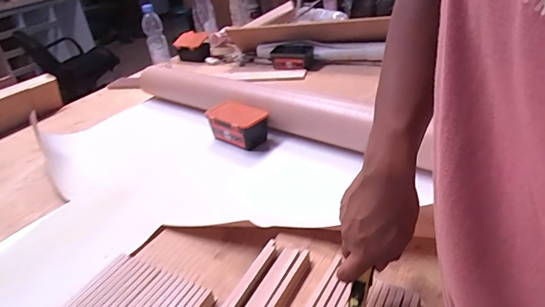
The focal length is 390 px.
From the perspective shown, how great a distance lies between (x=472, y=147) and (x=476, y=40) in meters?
0.06

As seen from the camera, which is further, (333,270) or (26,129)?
(26,129)

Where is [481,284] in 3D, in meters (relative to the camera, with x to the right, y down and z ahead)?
(0.135, 0.084, 0.248)

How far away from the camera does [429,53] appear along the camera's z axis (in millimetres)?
380

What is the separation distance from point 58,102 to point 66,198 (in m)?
0.63

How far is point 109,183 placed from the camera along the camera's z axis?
33.72 inches

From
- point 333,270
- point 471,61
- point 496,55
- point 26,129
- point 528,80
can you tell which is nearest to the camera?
point 528,80

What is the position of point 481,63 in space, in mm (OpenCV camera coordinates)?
(118, -51, 218)

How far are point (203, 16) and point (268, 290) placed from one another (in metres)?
1.36

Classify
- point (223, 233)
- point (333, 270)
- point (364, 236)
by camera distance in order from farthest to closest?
point (223, 233) → point (333, 270) → point (364, 236)

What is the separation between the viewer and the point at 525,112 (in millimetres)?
186

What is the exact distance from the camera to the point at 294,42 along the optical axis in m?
1.36

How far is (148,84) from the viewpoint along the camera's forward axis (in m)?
1.30

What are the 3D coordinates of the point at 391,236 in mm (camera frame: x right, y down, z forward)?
(123, 85, 398)

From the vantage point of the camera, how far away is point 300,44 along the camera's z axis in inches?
52.50

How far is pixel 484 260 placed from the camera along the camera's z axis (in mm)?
246

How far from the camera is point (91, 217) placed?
736 mm

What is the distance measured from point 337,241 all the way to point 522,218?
38.6cm

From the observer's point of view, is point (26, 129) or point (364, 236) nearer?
point (364, 236)

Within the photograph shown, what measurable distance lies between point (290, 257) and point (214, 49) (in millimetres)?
1171

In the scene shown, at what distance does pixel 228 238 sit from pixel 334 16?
1.31 metres

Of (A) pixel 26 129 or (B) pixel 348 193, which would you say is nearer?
(B) pixel 348 193

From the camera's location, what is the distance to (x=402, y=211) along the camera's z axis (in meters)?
0.39
